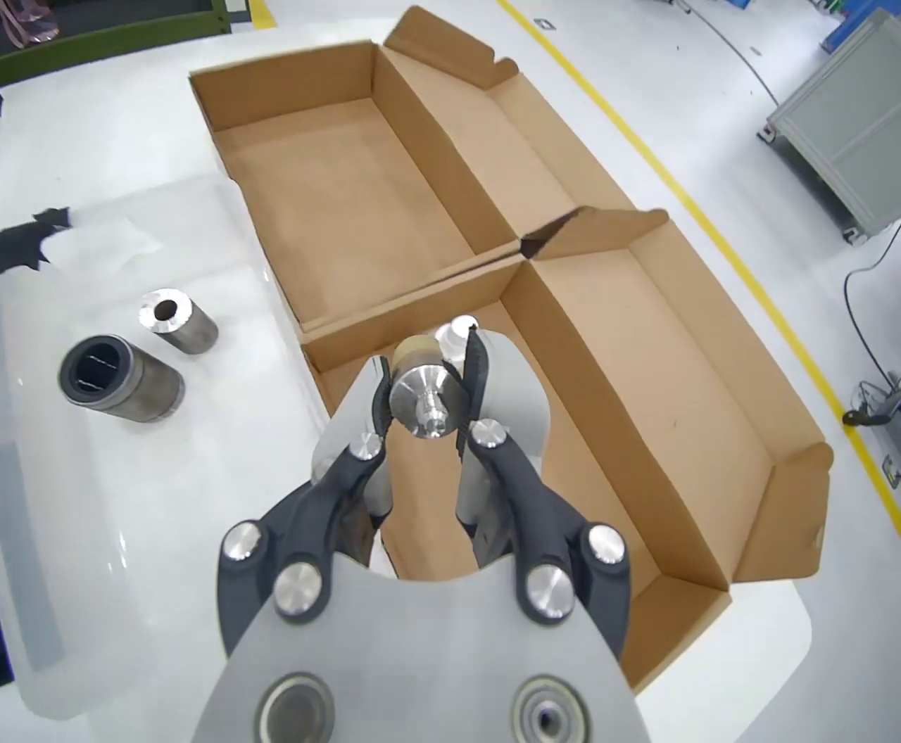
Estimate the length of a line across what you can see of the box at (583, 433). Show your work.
Physical size: about 32.7 cm
Endpoints: (475, 269), (708, 623)
Apparent size = sqrt((708 - 475)^2 + (623 - 269)^2) = 424 px
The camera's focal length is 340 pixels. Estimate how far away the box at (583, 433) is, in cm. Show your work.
Distance from the camera = focal length * physical size / apparent size = 340 * 32.7 / 424 = 26.2 cm
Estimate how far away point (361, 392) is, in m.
0.11
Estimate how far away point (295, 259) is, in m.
0.34
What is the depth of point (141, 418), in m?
0.25
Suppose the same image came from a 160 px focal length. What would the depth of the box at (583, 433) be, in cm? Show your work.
Distance from the camera = focal length * physical size / apparent size = 160 * 32.7 / 424 = 12.3 cm
